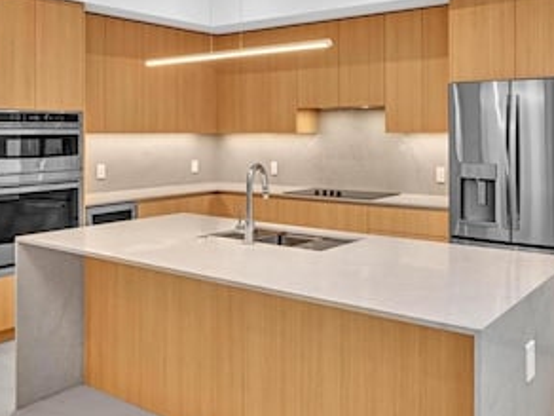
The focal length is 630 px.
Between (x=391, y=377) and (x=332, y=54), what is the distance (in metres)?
3.54

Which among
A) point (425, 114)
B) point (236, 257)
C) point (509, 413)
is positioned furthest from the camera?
point (425, 114)

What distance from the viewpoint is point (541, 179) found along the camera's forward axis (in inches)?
158

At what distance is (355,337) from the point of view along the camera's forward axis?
252 centimetres

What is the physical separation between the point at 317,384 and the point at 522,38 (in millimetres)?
2705

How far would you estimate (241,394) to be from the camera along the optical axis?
2938 mm

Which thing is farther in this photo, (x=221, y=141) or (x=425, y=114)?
(x=221, y=141)

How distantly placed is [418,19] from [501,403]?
3578 mm

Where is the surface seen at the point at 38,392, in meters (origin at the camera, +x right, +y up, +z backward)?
(-1.24, -0.95, -3.51)

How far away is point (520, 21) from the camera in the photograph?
403 cm

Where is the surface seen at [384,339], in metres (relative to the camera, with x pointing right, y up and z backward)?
(0.41, -0.48, -2.43)

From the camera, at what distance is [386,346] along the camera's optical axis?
2425mm

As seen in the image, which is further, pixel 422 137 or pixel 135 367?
pixel 422 137

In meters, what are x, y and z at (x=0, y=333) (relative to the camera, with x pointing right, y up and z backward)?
(-1.85, -0.82, -4.49)

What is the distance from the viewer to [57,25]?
14.8ft

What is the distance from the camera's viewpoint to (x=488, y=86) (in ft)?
13.7

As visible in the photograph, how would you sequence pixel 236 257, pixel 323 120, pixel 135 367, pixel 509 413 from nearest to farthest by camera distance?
1. pixel 509 413
2. pixel 236 257
3. pixel 135 367
4. pixel 323 120

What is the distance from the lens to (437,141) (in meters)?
5.26

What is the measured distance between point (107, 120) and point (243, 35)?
161cm

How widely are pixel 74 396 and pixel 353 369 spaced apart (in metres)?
1.76

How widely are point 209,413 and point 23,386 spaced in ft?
3.45

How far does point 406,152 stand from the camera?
5.43 metres

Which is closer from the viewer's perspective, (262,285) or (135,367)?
(262,285)
